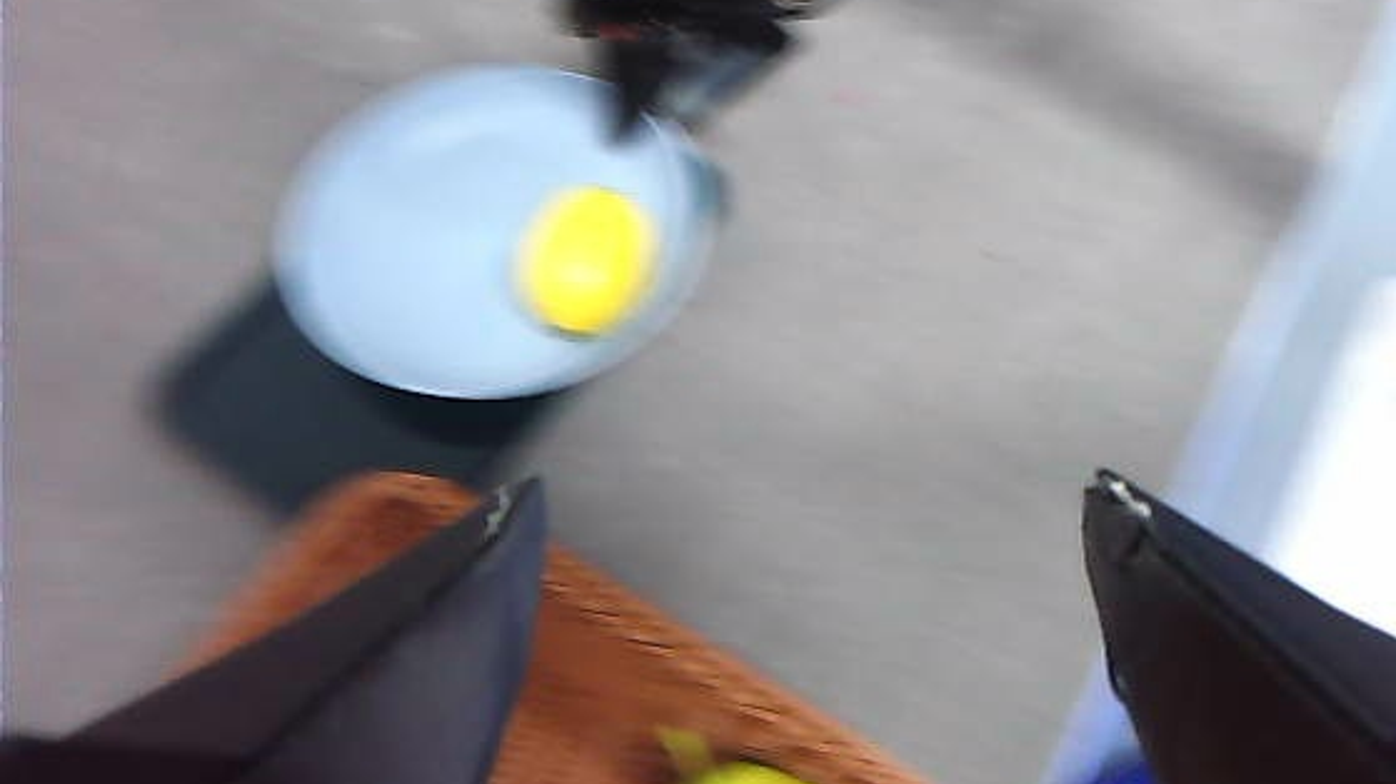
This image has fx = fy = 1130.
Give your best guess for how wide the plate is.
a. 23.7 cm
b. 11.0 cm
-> a. 23.7 cm
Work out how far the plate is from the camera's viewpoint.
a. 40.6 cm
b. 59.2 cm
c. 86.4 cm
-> b. 59.2 cm
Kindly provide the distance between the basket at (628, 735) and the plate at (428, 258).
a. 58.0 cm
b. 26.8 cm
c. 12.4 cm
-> b. 26.8 cm
